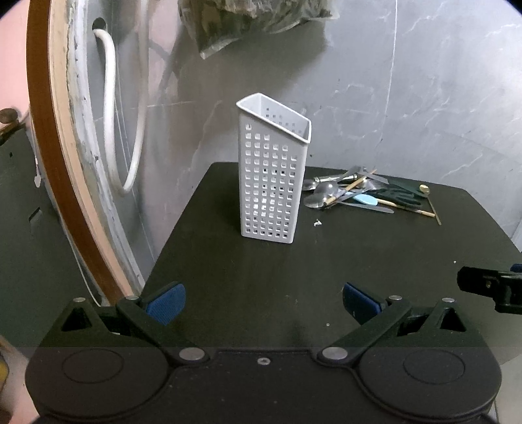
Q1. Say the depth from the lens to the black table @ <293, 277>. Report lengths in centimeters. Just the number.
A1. 26.9

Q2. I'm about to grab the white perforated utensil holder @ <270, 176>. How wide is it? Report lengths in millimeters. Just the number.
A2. 73

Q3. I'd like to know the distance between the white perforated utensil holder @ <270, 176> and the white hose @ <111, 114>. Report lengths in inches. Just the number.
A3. 10.6

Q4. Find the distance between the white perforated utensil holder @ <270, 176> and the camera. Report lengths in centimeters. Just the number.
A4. 26.3

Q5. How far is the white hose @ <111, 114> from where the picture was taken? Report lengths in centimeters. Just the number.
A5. 29.1

